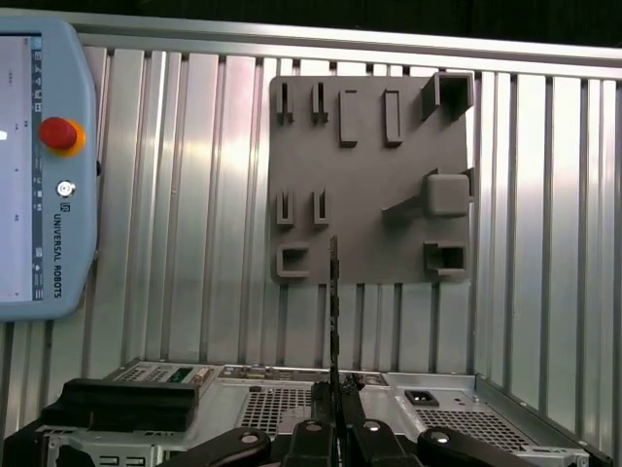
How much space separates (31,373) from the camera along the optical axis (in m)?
0.386

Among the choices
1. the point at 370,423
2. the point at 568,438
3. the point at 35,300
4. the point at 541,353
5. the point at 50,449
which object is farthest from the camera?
the point at 541,353

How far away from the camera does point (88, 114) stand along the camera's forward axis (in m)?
0.368

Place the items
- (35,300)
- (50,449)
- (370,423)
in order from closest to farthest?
1. (370,423)
2. (50,449)
3. (35,300)

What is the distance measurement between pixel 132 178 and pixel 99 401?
22.9 centimetres

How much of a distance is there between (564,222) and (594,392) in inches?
7.12

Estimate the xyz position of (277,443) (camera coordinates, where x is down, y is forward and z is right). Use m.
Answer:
(0.057, 0.107, -0.009)

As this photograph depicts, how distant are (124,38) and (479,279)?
1.487 ft

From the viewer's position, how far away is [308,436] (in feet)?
0.334

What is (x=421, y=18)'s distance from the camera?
4.041ft

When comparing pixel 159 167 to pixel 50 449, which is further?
pixel 159 167

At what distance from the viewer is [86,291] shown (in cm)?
39.0

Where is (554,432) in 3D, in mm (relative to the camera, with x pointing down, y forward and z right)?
(136, 267, 172)

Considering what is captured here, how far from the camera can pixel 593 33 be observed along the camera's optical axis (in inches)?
49.67

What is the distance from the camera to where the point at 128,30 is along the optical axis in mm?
404

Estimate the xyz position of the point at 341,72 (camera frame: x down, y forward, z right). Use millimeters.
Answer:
(-177, 408, 34)

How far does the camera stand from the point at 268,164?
0.400 m

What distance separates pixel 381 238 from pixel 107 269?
0.283 meters

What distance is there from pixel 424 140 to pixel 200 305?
287 mm

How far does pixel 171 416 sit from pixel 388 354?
0.229 meters

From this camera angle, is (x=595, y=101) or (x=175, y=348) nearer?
(x=175, y=348)

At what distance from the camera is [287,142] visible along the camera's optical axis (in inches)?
15.69

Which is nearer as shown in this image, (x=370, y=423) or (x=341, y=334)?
(x=370, y=423)
